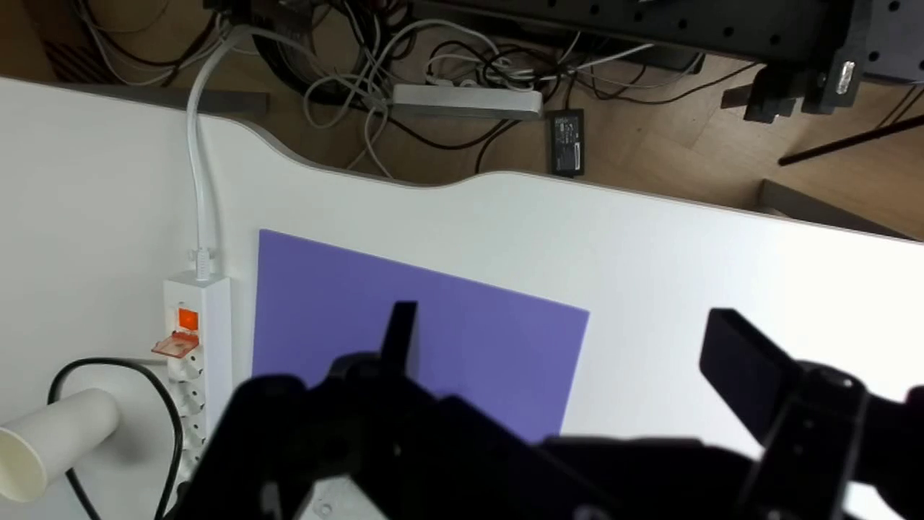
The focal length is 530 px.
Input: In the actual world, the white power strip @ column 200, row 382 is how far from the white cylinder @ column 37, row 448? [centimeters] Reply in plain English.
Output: A string stretched from the white power strip @ column 200, row 382 to the white cylinder @ column 37, row 448 would measure 17.0 cm.
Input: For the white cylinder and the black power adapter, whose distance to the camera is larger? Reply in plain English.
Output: Of the white cylinder and the black power adapter, the more remote from the camera is the black power adapter.
